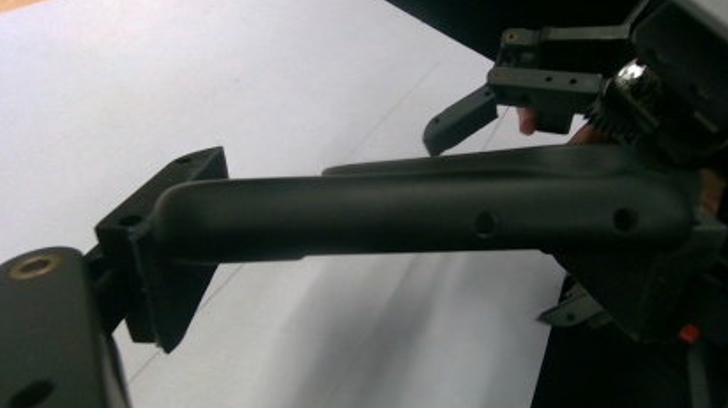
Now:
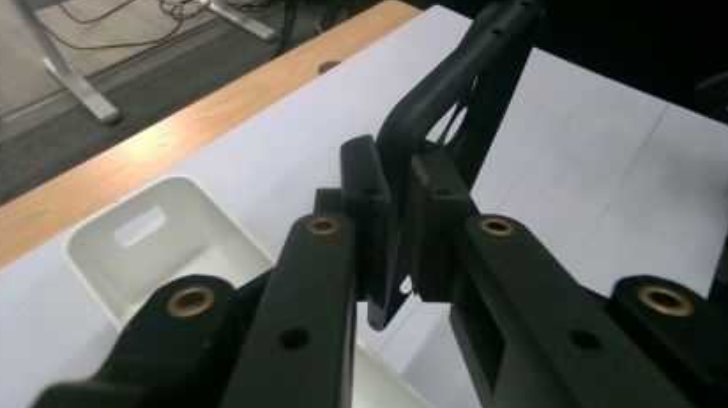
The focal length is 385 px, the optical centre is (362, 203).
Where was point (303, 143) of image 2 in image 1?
out of view
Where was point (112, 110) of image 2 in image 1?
out of view
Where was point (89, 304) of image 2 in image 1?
out of view
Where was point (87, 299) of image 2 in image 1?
out of view
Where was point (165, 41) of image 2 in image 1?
out of view
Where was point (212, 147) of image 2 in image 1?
out of view
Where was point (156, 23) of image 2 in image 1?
out of view
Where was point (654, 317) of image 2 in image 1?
on the gripper
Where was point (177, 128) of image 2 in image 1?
out of view
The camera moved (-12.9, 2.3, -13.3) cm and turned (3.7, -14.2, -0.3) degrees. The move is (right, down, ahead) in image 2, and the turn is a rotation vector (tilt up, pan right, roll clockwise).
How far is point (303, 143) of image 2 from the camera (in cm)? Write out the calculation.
Same point in image 1: out of view, so can't triangulate
Depth by eye ≈ 45.7 cm
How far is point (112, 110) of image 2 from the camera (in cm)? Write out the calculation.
Same point in image 1: out of view, so can't triangulate
Depth by eye ≈ 140.9 cm
